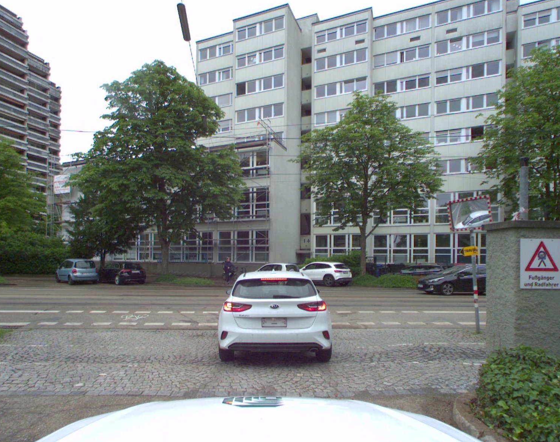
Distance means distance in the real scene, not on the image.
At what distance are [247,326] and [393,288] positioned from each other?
18451 mm

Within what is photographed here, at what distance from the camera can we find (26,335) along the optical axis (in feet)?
24.1

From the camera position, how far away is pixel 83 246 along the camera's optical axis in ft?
87.9

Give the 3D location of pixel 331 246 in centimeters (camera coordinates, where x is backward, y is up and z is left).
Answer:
(-3658, -257, -489)

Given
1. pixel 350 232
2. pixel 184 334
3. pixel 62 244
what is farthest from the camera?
pixel 350 232

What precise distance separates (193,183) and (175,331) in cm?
1470

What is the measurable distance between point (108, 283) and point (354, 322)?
18417 mm

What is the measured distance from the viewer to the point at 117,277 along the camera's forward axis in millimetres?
21049

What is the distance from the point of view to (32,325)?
871 centimetres

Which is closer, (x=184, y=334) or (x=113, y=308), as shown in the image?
(x=184, y=334)

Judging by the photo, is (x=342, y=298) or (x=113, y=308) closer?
(x=113, y=308)

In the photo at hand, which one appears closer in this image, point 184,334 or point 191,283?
point 184,334

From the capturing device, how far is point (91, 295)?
14484 mm

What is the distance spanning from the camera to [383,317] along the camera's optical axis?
34.7 ft

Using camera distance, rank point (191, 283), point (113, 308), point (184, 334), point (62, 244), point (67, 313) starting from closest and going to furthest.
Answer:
point (184, 334) < point (67, 313) < point (113, 308) < point (191, 283) < point (62, 244)

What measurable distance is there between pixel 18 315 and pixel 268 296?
29.5 ft

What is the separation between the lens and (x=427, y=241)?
35502mm

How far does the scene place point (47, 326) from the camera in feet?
28.1

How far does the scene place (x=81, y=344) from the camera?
21.0 feet

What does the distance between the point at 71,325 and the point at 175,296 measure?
6095mm

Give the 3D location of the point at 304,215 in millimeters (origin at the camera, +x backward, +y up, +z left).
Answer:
(-40797, 446, -2519)

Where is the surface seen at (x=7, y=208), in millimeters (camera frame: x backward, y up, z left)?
(-22396, 849, 17895)

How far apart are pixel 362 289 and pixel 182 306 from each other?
1253cm
